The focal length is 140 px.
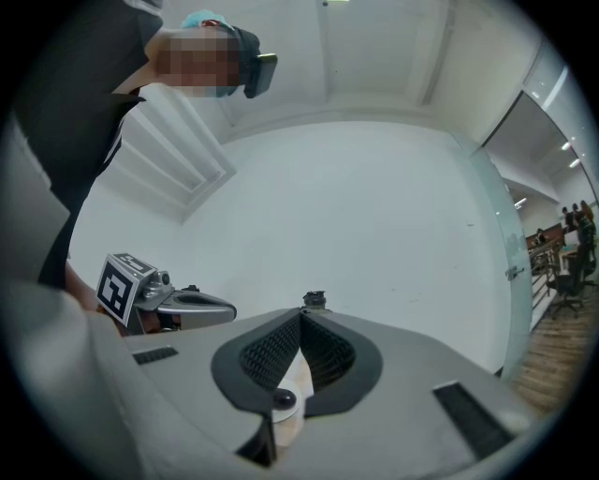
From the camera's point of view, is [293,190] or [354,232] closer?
[354,232]

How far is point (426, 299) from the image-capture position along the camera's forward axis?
611 mm

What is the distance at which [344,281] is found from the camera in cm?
72.3

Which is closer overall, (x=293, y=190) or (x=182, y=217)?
(x=293, y=190)

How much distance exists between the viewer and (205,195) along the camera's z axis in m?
1.081

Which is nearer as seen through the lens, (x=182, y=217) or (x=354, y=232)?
(x=354, y=232)

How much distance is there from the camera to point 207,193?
3.552 ft

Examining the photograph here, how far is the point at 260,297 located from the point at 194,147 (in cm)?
119.0

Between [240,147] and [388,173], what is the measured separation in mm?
1349

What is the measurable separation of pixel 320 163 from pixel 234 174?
72.4 cm

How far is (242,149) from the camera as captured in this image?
46.26 inches

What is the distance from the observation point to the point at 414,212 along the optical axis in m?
0.763

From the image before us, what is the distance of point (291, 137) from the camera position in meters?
1.112

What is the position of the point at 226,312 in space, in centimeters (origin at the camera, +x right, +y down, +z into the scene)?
(-9.8, 9.7, 16.0)

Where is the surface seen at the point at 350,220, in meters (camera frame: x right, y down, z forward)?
(0.297, -0.105, 0.811)

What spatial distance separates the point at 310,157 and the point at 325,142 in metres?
0.208

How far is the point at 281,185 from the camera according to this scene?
3.157ft
